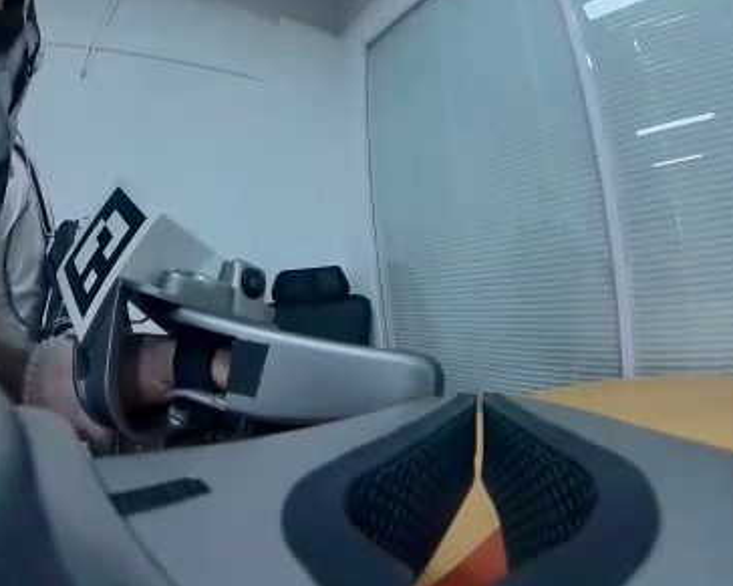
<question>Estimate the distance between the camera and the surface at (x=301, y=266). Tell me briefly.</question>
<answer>It's roughly 1.526 m from the lens.</answer>
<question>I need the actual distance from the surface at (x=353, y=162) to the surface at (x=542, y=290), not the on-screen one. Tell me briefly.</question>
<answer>1.137 m</answer>
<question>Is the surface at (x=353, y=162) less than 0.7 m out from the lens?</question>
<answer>no</answer>
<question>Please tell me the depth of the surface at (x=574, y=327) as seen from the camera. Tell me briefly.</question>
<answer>It's about 0.748 m away.</answer>
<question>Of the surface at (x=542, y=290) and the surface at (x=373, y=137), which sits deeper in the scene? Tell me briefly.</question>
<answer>I think the surface at (x=373, y=137).</answer>
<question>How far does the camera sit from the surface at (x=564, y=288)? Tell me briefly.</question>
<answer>Approximately 0.757 m.</answer>
